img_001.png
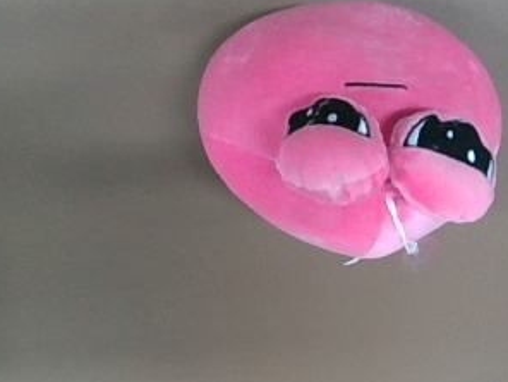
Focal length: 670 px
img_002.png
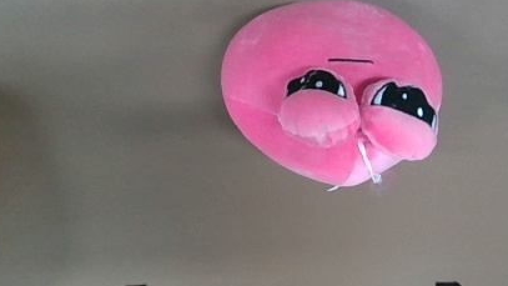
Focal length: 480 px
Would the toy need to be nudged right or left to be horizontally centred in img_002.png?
left
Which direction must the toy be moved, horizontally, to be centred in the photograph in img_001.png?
left
